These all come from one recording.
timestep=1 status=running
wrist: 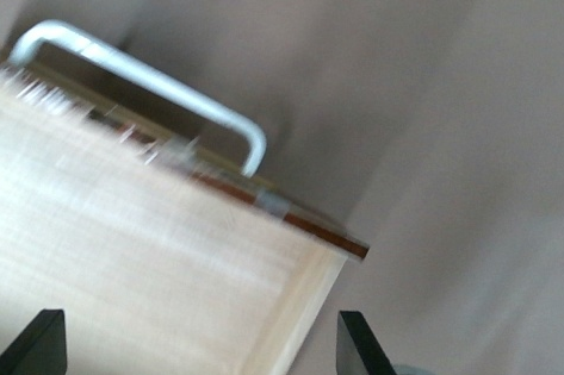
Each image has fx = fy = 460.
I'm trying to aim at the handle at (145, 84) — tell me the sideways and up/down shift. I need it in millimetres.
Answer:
Correction is 69mm left and 97mm up.
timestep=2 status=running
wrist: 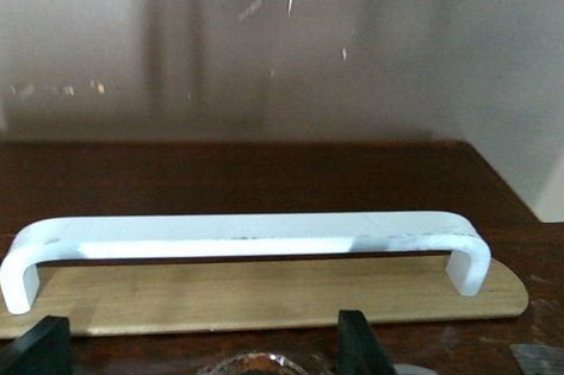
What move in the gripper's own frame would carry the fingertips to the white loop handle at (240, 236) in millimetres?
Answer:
I'd say 13mm right, 32mm up and 3mm back.
